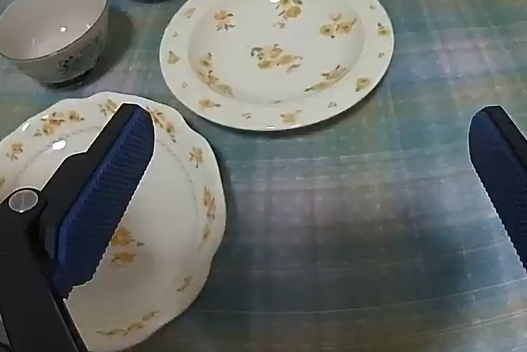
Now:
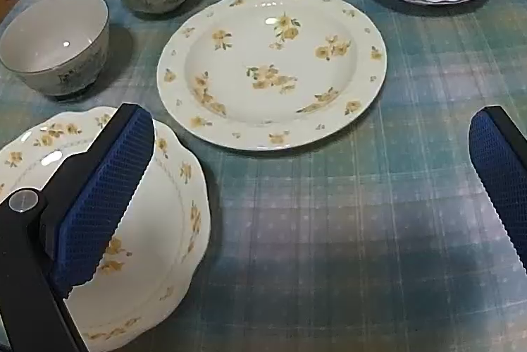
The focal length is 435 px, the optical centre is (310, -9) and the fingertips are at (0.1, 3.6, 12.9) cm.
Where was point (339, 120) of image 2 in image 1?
[349, 98]
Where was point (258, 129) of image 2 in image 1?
[268, 109]
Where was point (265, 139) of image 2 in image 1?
[276, 118]
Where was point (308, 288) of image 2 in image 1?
[328, 270]
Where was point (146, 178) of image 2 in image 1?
[148, 175]
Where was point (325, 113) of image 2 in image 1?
[335, 90]
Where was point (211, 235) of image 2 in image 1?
[227, 220]
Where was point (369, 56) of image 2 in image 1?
[376, 32]
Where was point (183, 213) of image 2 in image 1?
[195, 199]
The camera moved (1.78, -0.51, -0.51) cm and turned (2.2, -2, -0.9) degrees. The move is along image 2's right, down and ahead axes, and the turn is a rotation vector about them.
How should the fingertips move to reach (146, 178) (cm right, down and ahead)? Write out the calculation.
In image 1: (148, 175)
Lens distortion: too large to triangulate
Depth ≈ 30.0 cm
Right of the camera ≈ -12.8 cm
Down from the camera ≈ 14.6 cm
Offset = (right, down, depth) - fingertips = (-12.8, 14.6, 30.0) - (0.1, 3.6, 12.9) = (-12.9, 11.0, 17.1) cm
Is that point where the fingertips would close? no
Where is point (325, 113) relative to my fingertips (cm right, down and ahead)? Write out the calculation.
In image 1: (335, 90)
Lens distortion: small
Without the rotation = (335, 90) rotated by (-2.2, 2, 0.9) degrees = (349, 109)
Disparity in x = 349 - 325 = 24 px
Pixels from centre = 349 - 310 = 39 px
Depth = (focal length · move right - pixels from centre · move ahead) / disparity = (435 · 1.78 - 39 · (-0.51)) / 24 = (774.3 - (-19.89)) / 24 = 794.19 / 24 = 33.1 cm
Right of the camera ≈ 1.2 cm
Down from the camera ≈ 9.5 cm
Offset = (right, down, depth) - fingertips = (1.2, 9.5, 33.1) - (0.1, 3.6, 12.9) = (1.1, 5.9, 20.2) cm
Is that point where the fingertips would close? no
